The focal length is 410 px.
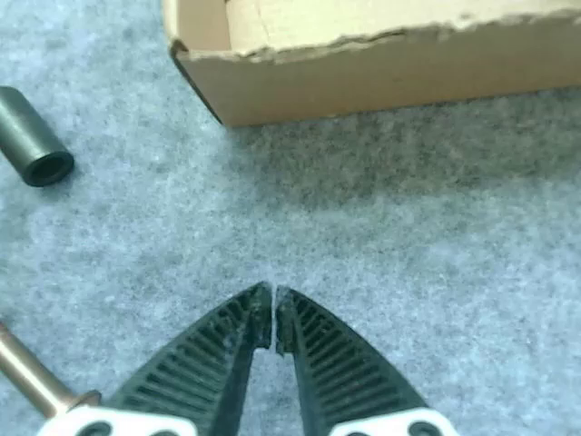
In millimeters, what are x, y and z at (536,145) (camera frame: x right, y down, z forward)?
(80, -25, 139)

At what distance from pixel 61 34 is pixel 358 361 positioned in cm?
16.2

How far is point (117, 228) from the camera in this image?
0.479 ft

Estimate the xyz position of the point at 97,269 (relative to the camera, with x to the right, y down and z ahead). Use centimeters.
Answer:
(-7.2, 1.8, 14.4)

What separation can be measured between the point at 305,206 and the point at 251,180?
2.2 centimetres

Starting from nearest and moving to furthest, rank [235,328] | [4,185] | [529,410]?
[235,328]
[529,410]
[4,185]

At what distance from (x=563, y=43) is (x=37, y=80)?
0.177 m

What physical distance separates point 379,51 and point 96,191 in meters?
0.109

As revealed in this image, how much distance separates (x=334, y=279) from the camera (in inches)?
5.42

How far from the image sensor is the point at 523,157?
0.456 feet

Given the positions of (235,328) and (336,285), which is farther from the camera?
(336,285)

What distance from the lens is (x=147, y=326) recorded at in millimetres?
140

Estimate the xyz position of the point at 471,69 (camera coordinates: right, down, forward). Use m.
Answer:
(0.048, -0.042, 0.117)

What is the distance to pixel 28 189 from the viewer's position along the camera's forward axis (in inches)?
5.92

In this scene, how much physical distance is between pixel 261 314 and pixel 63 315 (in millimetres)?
78

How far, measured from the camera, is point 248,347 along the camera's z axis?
0.353 ft

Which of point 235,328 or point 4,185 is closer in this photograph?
point 235,328

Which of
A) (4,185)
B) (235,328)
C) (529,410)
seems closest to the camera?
(235,328)

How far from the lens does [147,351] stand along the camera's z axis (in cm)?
13.9

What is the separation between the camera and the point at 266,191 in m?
0.144

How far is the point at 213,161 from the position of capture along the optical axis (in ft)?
0.482

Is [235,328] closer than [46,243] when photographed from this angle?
Yes

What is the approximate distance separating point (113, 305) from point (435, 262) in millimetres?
111
